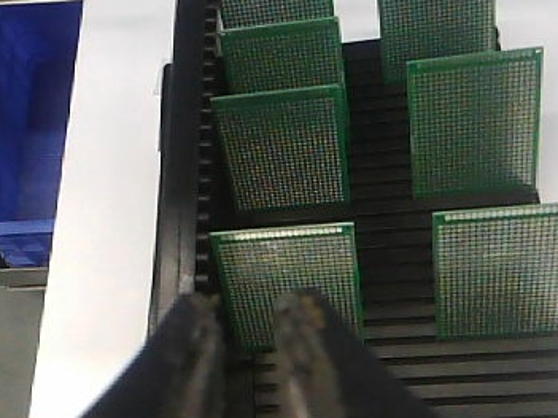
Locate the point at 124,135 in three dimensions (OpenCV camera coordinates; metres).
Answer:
(-0.091, -0.043, 0.456)

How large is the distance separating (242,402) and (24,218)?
72.9cm

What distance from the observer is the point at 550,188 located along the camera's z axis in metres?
0.435

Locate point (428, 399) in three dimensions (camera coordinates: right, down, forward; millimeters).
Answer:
(65, 83, 351)

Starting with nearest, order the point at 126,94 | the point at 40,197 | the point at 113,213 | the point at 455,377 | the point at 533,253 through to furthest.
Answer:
the point at 533,253 → the point at 455,377 → the point at 113,213 → the point at 126,94 → the point at 40,197

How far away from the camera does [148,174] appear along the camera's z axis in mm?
442

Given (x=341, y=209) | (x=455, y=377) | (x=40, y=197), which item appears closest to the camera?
(x=455, y=377)

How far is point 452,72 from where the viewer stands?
0.358 metres

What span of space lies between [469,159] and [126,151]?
0.194 m

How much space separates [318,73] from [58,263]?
0.171 m

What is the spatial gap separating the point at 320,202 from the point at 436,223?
0.096 metres

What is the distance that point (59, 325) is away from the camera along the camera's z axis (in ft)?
1.307

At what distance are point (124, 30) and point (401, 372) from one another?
0.924 feet

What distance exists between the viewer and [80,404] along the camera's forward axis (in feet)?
1.240

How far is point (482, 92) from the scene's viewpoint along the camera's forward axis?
36.4cm

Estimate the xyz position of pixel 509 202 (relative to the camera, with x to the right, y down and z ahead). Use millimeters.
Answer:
(114, -3, 395)

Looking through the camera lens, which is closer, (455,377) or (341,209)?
(455,377)

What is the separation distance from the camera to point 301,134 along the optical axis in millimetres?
371

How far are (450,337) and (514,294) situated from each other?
0.120 ft

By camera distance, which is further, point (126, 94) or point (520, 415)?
point (126, 94)

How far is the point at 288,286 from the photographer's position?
342mm

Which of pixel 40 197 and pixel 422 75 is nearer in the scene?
pixel 422 75

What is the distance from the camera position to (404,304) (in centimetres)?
37.3
